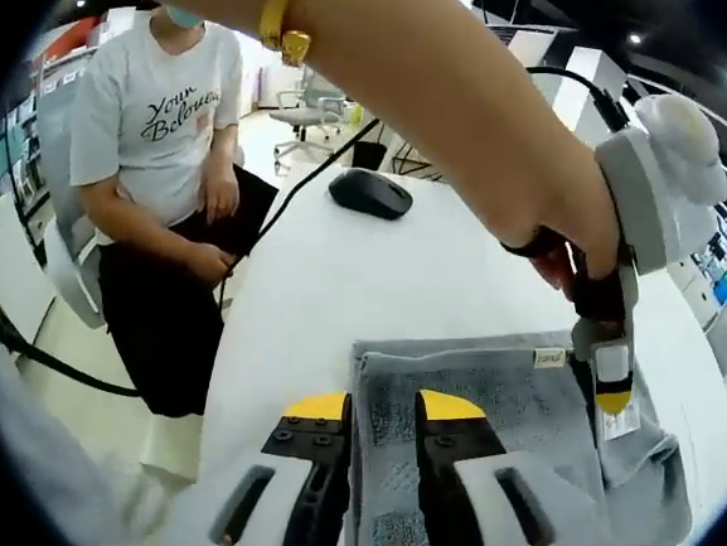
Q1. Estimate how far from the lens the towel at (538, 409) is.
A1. 15.3 cm

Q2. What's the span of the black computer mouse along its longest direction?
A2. 9.8 cm

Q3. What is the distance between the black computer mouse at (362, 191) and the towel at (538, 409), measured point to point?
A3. 27.4 cm

